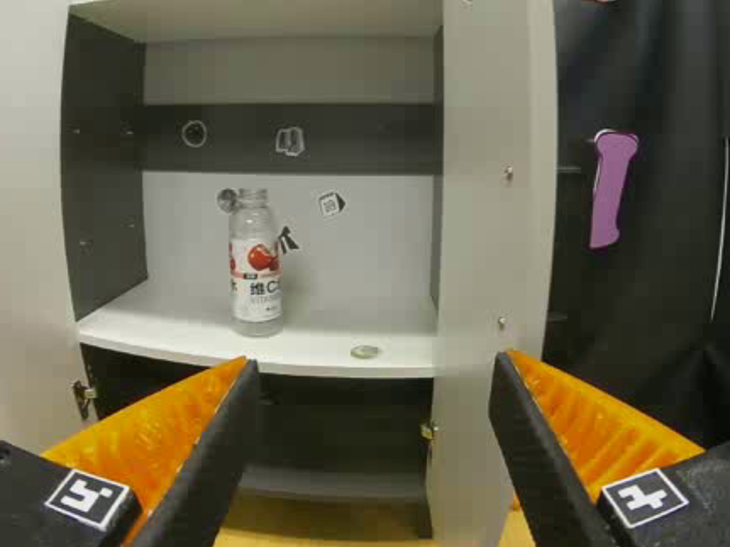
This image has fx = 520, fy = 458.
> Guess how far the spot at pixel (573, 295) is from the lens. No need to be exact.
In camera coordinates, the spot at pixel (573, 295) has a depth of 112 cm.
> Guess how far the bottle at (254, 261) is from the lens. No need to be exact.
In camera coordinates, the bottle at (254, 261) has a depth of 66 cm.
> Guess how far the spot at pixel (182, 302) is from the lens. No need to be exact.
In camera coordinates, the spot at pixel (182, 302) has a depth of 78 cm.
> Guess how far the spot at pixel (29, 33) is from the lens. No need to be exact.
In camera coordinates, the spot at pixel (29, 33) has a depth of 43 cm.
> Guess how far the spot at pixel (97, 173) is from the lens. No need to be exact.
In camera coordinates, the spot at pixel (97, 173) has a depth of 66 cm.
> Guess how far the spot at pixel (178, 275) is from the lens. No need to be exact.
In camera coordinates, the spot at pixel (178, 275) has a depth of 88 cm.
